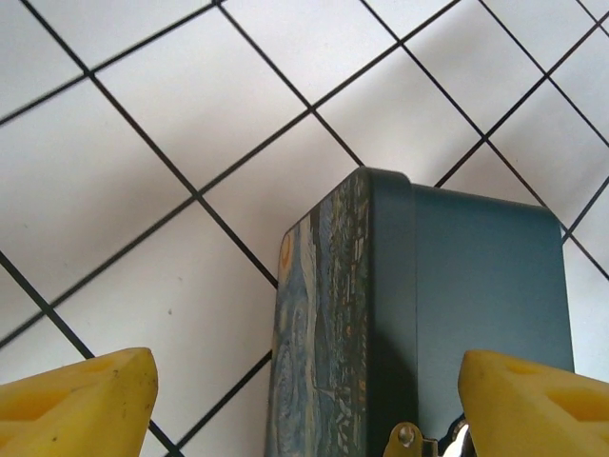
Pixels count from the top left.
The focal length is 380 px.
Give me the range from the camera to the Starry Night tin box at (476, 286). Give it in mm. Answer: 116
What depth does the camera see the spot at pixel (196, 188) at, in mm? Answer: 229
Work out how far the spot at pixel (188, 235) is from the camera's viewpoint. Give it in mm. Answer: 222
